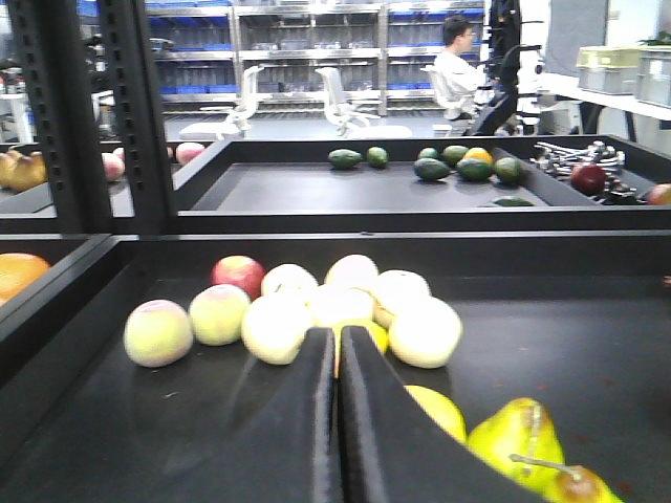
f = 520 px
How far off is the spot at pixel (82,132) from whoever took this picture (millimetres)?
847
Any idea how far the spot at pixel (156,468) is from the spot at pixel (59,236) (millimetres)?
528
How far away does the spot at pixel (473,215) sit from the point where this was shot (millimetres)?
908
Guess how far the spot at pixel (52,231) is from the lens. Report lengths in millimetres.
949
Determine whether the spot at pixel (613,81) is positioned at a distance of less than 1000 mm from the camera. (Y/N)
N
What's the camera's distance to the spot at pixel (666,353) (millimetres)?
620
Guess how far the spot at pixel (59,236) is from the lens. Report lengths in millimetres.
860
How much distance separates the camera from the spot at pixel (156,468) (millimetres)?
473
